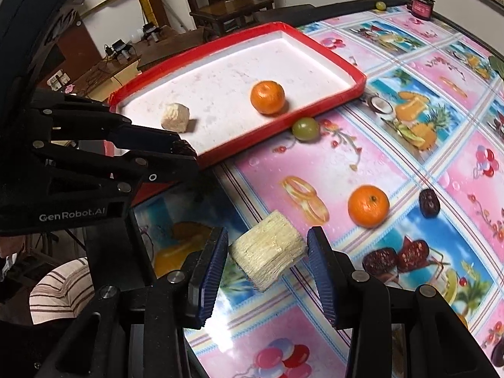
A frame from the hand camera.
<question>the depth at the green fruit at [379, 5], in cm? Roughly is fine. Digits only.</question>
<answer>42</answer>
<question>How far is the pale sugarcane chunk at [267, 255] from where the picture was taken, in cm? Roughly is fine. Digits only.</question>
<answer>11</answer>
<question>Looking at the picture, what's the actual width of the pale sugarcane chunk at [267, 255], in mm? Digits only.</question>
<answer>33</answer>
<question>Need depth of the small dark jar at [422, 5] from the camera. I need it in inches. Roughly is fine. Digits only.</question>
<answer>15</answer>
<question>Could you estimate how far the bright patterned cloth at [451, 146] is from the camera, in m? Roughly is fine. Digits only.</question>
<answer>0.21</answer>
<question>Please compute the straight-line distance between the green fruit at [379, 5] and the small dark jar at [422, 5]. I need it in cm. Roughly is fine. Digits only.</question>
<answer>12</answer>
